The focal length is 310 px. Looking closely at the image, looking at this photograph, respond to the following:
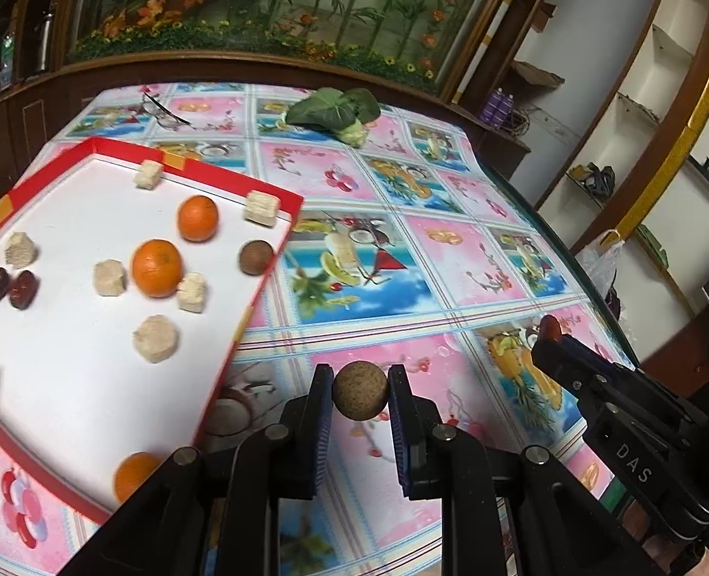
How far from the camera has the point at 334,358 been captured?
0.605 feet

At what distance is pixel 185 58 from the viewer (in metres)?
0.74

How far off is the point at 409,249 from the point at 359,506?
0.22 meters

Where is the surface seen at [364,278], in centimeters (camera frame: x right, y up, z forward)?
(0.7, 0.7, 23.8)

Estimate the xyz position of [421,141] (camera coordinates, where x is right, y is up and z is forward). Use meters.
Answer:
(0.121, 0.269, 0.514)

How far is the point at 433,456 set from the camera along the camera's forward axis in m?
0.07

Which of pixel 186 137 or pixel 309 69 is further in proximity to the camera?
pixel 309 69

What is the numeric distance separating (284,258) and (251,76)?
1072 mm

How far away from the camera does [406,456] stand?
7.1 cm

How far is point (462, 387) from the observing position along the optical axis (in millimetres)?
199

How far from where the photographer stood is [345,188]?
1.047 ft

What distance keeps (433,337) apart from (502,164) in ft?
5.19

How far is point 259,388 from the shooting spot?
15.5 centimetres

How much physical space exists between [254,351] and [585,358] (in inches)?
7.49

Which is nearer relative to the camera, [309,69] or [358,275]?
[358,275]

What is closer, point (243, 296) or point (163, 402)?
point (163, 402)

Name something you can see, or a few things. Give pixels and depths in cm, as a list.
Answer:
- red-rimmed white tray [263, 285]: 19.5 cm
- brown round fruit [256, 257]: 18.9 cm

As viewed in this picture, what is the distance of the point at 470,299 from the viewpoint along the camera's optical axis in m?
0.27
